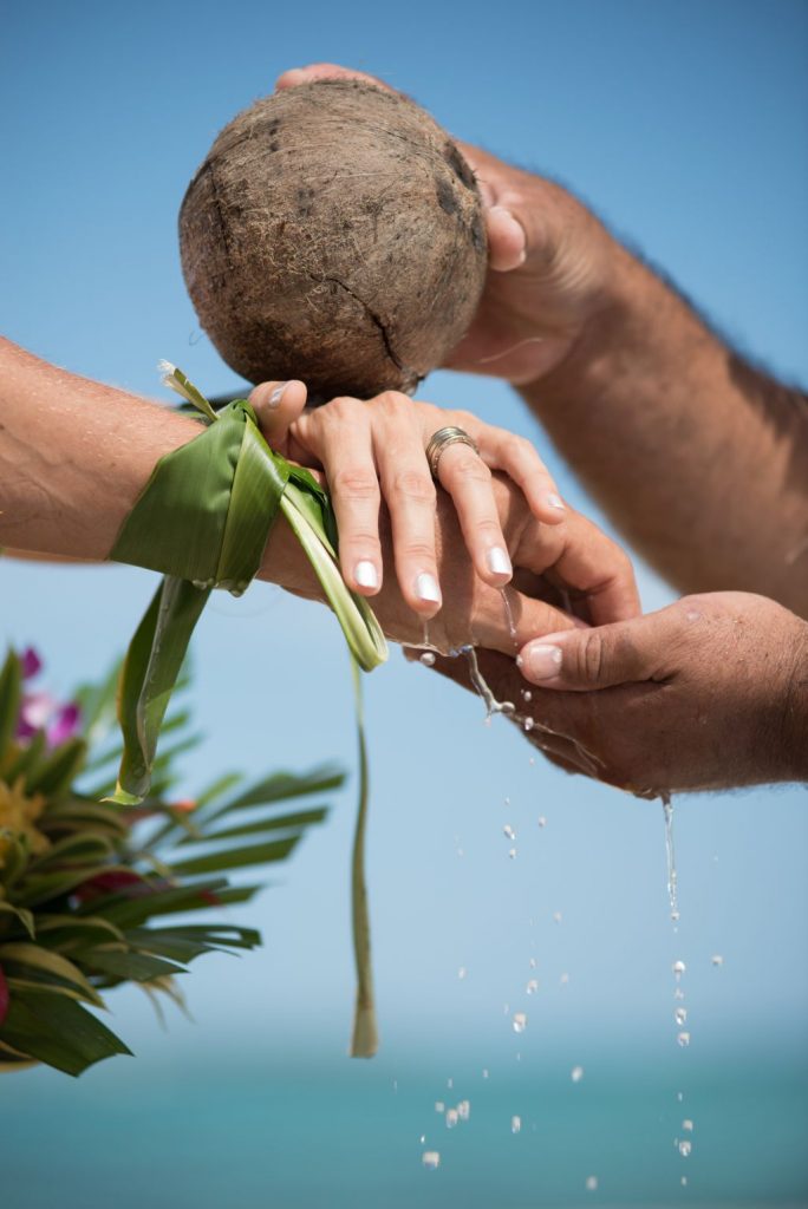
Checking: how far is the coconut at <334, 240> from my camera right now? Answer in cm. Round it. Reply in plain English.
Measured from the camera, the coconut at <334, 240> is 66 cm away.

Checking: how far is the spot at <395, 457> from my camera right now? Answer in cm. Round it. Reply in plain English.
Measured from the camera, the spot at <395, 457> is 67 cm away.

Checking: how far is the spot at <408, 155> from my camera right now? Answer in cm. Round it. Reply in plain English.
Measured from the camera, the spot at <408, 155> is 67 cm away.

